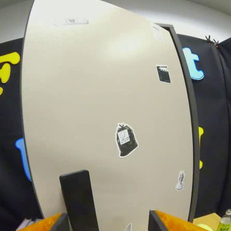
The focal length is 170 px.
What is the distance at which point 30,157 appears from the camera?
0.471 ft

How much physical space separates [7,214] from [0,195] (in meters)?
0.15

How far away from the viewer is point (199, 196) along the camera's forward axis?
842mm

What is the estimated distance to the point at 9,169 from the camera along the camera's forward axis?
71.0cm

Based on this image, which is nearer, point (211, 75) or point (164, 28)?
point (164, 28)

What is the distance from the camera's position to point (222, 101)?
931 mm

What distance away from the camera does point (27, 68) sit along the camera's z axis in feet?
0.52

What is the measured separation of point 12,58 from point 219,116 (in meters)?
1.26

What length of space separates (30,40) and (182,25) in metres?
1.21

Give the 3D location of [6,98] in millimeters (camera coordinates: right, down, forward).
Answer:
(-554, -129, 748)

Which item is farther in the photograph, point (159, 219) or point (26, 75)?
point (26, 75)

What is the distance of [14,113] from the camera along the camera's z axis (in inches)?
29.51

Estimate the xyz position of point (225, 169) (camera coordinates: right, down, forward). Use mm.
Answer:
(733, 367, 884)

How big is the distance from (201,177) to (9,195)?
44.10 inches

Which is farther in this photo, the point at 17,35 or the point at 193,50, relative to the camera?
the point at 193,50

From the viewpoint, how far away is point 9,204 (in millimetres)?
672

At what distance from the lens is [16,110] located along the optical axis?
75.3cm

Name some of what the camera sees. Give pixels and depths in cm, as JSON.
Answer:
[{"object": "green label", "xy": [223, 227], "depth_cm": 40.5}]
